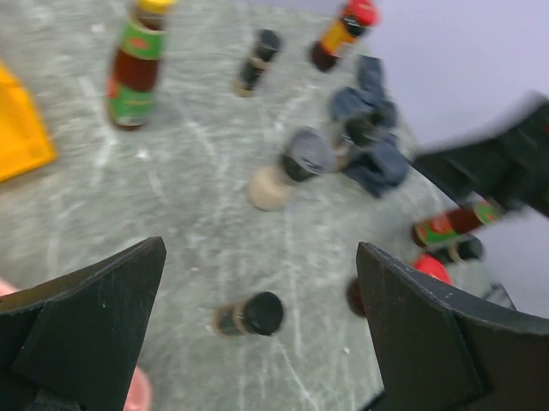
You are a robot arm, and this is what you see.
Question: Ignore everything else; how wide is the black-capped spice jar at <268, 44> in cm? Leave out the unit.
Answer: 3.2

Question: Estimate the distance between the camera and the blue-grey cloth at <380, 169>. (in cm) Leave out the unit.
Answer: 57.5

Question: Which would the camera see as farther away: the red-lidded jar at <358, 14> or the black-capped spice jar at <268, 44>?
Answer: red-lidded jar

